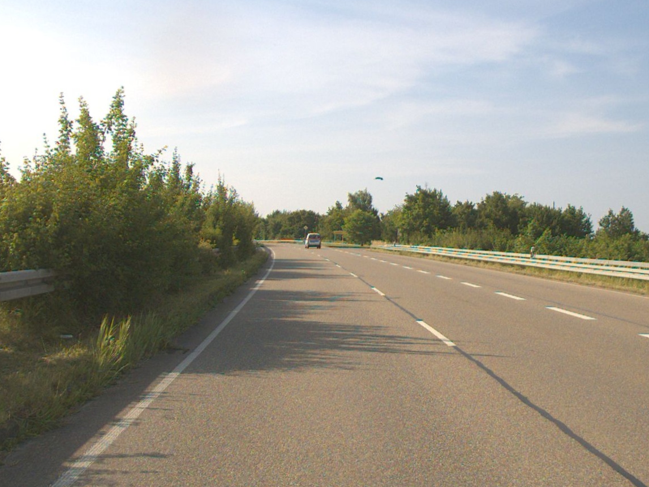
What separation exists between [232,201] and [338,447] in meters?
31.2

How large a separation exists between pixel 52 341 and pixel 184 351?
6.29ft

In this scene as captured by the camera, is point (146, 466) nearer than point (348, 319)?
Yes

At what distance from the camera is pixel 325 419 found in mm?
7979

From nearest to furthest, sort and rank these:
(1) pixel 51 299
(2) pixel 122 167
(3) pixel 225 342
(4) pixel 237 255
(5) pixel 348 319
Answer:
1. (1) pixel 51 299
2. (3) pixel 225 342
3. (2) pixel 122 167
4. (5) pixel 348 319
5. (4) pixel 237 255

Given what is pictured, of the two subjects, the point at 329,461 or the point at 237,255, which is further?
the point at 237,255

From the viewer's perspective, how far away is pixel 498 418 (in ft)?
26.5

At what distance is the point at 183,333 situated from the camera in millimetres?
14602

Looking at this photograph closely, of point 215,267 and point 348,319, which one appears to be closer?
point 348,319

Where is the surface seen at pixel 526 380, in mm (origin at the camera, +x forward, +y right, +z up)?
(10331, 2288, -1483)

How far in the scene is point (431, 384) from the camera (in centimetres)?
1000

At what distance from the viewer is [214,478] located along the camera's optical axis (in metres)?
5.96

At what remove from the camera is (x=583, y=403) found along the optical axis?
29.0 ft

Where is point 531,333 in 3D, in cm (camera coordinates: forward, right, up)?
(1585, 359, -149)

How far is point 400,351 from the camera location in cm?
1284

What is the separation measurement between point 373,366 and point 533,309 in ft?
35.6

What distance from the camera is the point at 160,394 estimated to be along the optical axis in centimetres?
912

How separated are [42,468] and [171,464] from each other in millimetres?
855

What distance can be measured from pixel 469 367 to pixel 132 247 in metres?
5.61

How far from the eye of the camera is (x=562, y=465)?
640 cm

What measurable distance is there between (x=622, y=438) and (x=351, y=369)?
13.9 feet

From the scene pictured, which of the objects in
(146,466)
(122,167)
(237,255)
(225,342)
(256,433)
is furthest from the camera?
(237,255)

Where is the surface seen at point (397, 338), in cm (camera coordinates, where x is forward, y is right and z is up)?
(1450, 116, -144)
